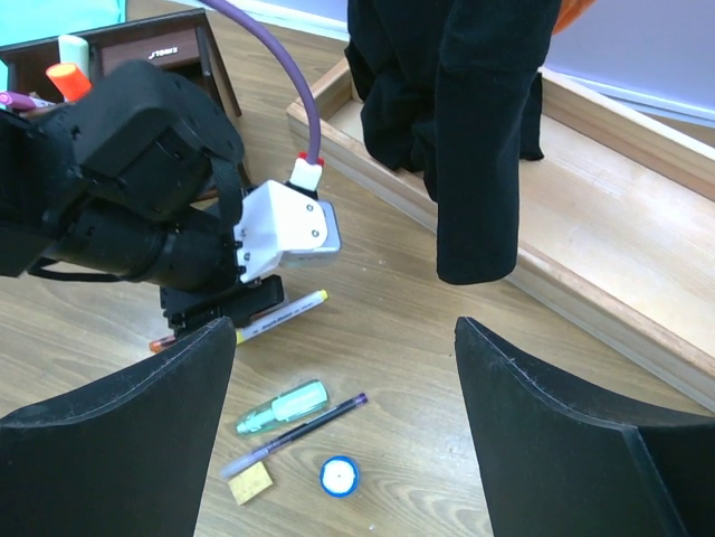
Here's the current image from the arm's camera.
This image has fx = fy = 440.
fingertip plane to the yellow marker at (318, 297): 187mm.
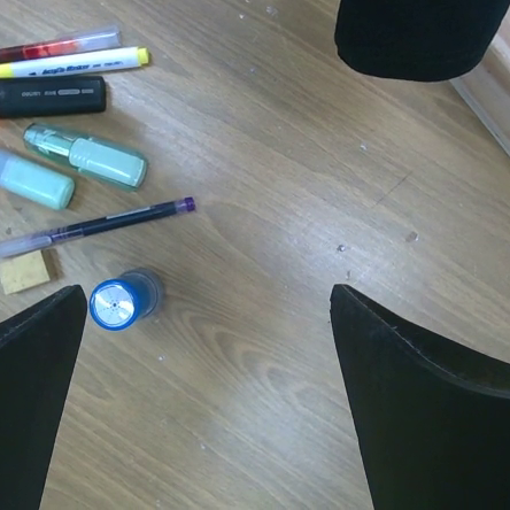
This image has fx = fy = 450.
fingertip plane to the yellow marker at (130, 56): 204mm.
